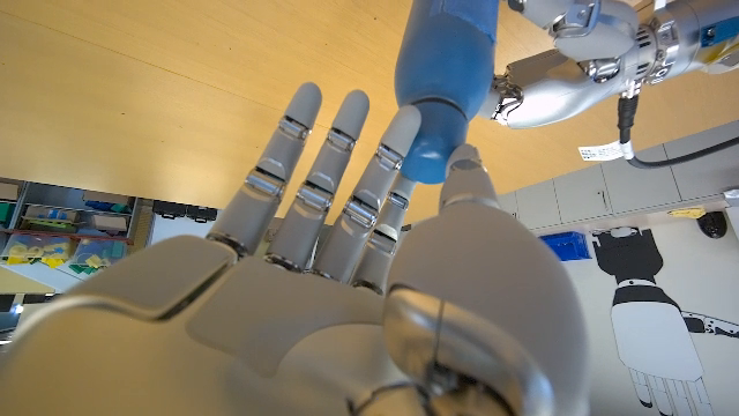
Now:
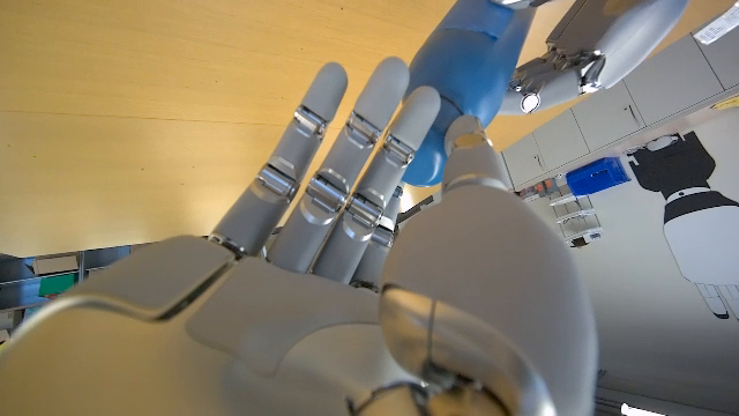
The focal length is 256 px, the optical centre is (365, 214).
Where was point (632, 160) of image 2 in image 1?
[595, 240]
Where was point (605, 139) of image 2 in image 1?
[577, 215]
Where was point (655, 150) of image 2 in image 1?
[616, 237]
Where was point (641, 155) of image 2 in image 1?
[604, 238]
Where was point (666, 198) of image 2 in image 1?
[618, 283]
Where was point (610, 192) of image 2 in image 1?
[572, 264]
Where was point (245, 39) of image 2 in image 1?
[271, 16]
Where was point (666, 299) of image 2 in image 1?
[602, 377]
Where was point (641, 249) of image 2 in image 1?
[589, 324]
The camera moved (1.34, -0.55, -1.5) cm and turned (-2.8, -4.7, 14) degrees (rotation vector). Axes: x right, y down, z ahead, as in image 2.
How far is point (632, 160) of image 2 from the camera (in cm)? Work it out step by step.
In image 1: (595, 240)
Lens distortion: small
Without the rotation = (595, 240) rotated by (2.8, 4.7, -14) degrees = (634, 165)
Shift in y = 165 - 160 = 5 px, too small to triangulate
Depth by eye ≈ 271.7 cm
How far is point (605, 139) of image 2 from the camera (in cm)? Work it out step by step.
In image 1: (577, 215)
Lens distortion: small
Without the rotation = (577, 215) rotated by (2.8, 4.7, -14) degrees = (608, 144)
Shift in y = 144 - 139 = 5 px, too small to triangulate
Depth by eye ≈ 247.4 cm
